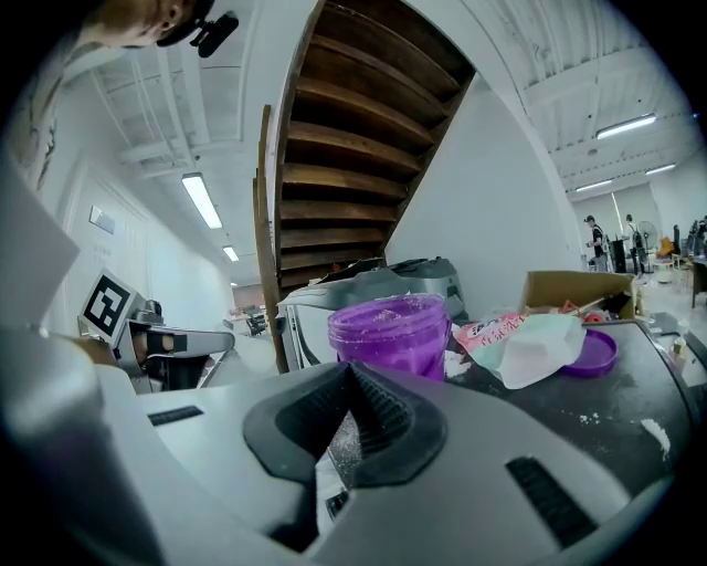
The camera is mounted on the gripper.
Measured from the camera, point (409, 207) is 155.6cm away.
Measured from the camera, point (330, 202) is 133.2cm away.
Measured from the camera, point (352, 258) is 192.6cm away.
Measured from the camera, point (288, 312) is 72.5cm away.
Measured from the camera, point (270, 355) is 21.7cm away.
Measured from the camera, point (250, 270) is 374.5cm away.
